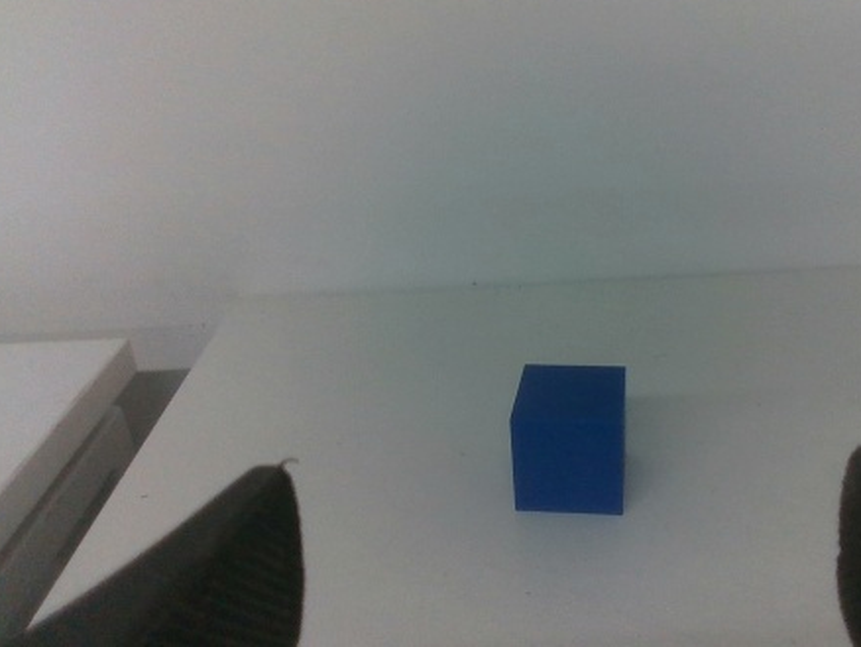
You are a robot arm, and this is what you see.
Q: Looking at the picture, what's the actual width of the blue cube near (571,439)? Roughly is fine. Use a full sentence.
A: The physical width of the blue cube near (571,439) comes out to 5 centimeters.
